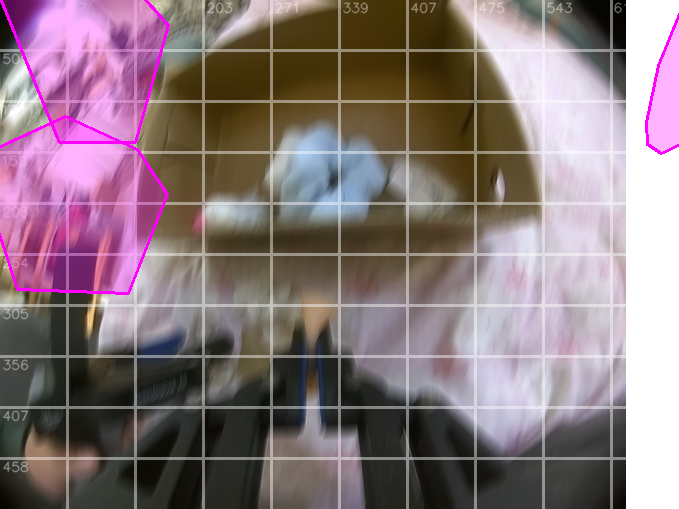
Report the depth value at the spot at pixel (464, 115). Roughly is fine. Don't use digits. Fourteen centimetres.
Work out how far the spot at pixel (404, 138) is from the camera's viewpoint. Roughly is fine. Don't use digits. Eighteen centimetres.
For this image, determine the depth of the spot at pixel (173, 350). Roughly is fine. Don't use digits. Twenty centimetres.
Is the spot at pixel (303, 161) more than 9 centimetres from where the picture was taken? Yes.
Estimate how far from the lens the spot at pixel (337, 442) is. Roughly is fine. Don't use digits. Thirteen centimetres.
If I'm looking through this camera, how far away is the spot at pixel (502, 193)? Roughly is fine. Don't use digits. Twelve centimetres.
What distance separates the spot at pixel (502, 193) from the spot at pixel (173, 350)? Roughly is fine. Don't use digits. Thirty-one centimetres.
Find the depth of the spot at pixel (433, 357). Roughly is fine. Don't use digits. Fourteen centimetres.
